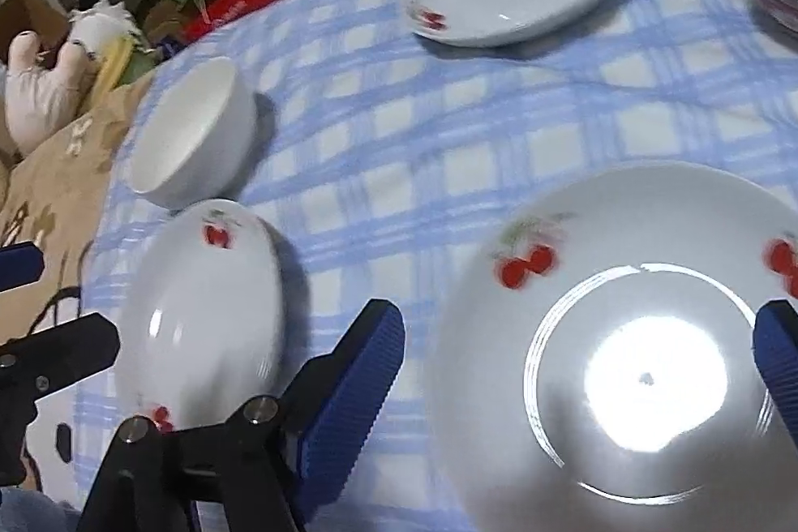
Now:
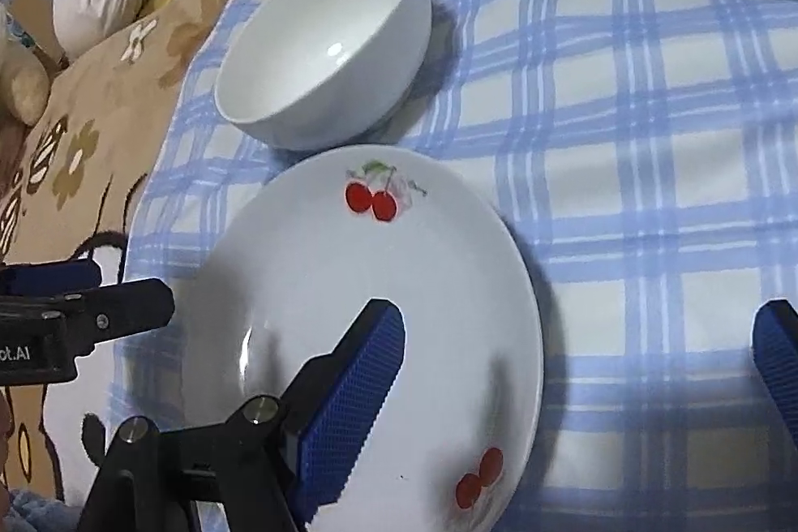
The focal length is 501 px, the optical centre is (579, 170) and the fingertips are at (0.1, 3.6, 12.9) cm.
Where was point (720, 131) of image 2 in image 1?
[393, 164]
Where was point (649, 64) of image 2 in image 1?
[367, 126]
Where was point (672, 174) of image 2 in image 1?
[366, 197]
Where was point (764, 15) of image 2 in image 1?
[448, 74]
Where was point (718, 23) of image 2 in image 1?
[419, 86]
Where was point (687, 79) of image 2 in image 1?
[387, 132]
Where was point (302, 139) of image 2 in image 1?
[182, 201]
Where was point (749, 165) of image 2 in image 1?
[414, 184]
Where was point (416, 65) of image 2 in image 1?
[247, 143]
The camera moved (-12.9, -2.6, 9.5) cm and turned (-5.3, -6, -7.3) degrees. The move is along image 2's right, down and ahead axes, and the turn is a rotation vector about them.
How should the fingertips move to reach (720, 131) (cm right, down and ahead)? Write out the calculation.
In image 1: (393, 164)
Lens distortion: small
Without the rotation = (393, 164) rotated by (5.3, 6, 7.3) degrees = (455, 99)
Shift in x = 455 - 720 = -265 px
Pixels from centre = 455 - 579 = -124 px
Depth = (focal length * move right - pixels from centre * move ahead) / shift = (501 * (-12.9) - (-124) * 9.5) / (-265) = (-6462.9 - (-1178)) / (-265) = -5284.9 / (-265) = 19.9 cm
Right of the camera ≈ 5.8 cm
Down from the camera ≈ -1.6 cm
From the fingertips = (right, down, depth) - fingertips = (5.8, -1.6, 19.9) - (0.1, 3.6, 12.9) = (5.7, -5.2, 7.0) cm
Between the fingers? no
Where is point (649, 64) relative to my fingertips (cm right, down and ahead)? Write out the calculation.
In image 1: (367, 126)
Lens distortion: too large to triangulate
Estimated depth ≈ 21.6 cm
Right of the camera ≈ 3.1 cm
Down from the camera ≈ -4.7 cm
From the fingertips = (right, down, depth) - fingertips = (3.1, -4.7, 21.6) - (0.1, 3.6, 12.9) = (3.0, -8.3, 8.7) cm
Between the fingers? no
